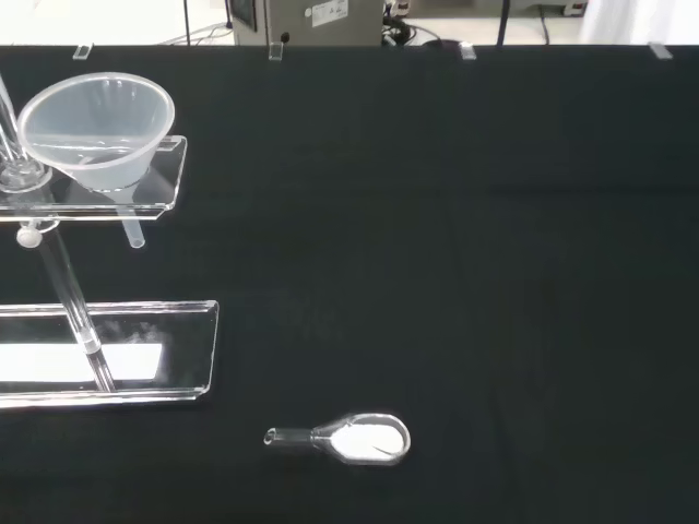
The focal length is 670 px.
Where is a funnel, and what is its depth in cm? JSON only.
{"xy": [96, 130], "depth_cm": 43.3}
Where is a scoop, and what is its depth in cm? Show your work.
Location: (347, 440)
Edge pixels: (263, 439), (410, 439)
Size in pixels = 410 - 263 = 147 px
Real size ≈ 10.9 cm
Depth = focal length · real size / size in pixels = 670 · 10.9 / 147 = 49.7 cm
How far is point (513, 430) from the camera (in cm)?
51.3
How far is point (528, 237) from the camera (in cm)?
67.2
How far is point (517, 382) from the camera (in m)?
0.545
